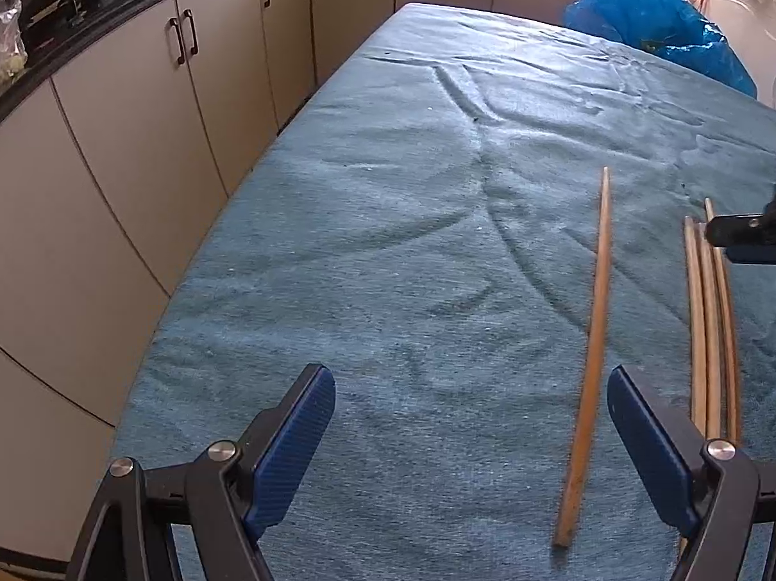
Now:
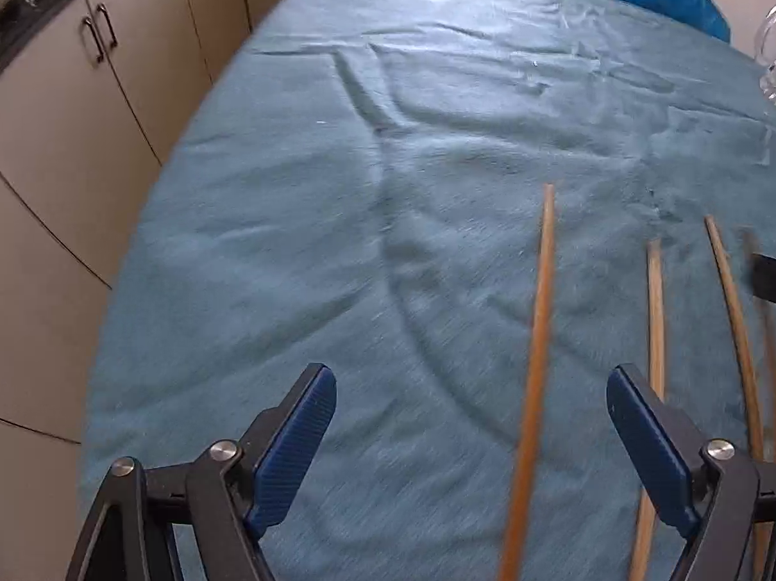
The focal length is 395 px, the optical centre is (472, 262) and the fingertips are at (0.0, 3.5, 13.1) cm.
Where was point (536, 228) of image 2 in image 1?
[597, 194]
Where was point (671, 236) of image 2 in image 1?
[698, 216]
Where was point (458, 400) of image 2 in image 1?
[542, 290]
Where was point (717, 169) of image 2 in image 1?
[736, 180]
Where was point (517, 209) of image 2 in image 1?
[582, 180]
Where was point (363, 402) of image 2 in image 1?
[468, 282]
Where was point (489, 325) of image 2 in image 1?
[564, 244]
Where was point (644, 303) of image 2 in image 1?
[681, 254]
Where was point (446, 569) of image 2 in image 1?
[526, 429]
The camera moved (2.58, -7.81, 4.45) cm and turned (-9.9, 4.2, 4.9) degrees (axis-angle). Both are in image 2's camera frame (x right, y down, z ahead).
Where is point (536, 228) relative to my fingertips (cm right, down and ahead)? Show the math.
In image 1: (597, 194)
Lens distortion: small
Without the rotation = (597, 194) rotated by (9.9, -4.2, -4.9) degrees = (562, 113)
Parallax in y = 113 − 228 = -115 px
Pixels from centre = 113 − 262 = -149 px
Depth = (focal length × move down − pixels from centre × move ahead) ÷ parallax = (395 × (-7.81) − (-149) × 4.45) ÷ (-115) = (-3084.95 − (-663.05)) ÷ (-115) = -2421.9 ÷ (-115) = 21.1 cm
Right of the camera = (x − centre x) × depth ÷ focal length = (536 − 472) × 21.1 ÷ 395 = 3.4 cm
Down from the camera = (y − centre y) × depth ÷ focal length = (228 − 262) × 21.1 ÷ 395 = -1.8 cm
Offset = (right, down, depth) − fingertips = (3.4, -1.8, 21.1) − (0.0, 3.5, 13.1) = (3.4, -5.3, 8.0) cm
If I closed now, would that point be between the fingertips? no
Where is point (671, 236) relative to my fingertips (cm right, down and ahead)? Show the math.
In image 1: (698, 216)
Lens distortion: too large to triangulate
Depth by eye ≈ 21.5 cm
Right of the camera ≈ 11.9 cm
Down from the camera ≈ -1.6 cm
Offset = (right, down, depth) − fingertips = (11.9, -1.6, 21.5) − (0.0, 3.5, 13.1) = (11.9, -5.1, 8.4) cm
If I closed now, would that point be between the fingertips? no
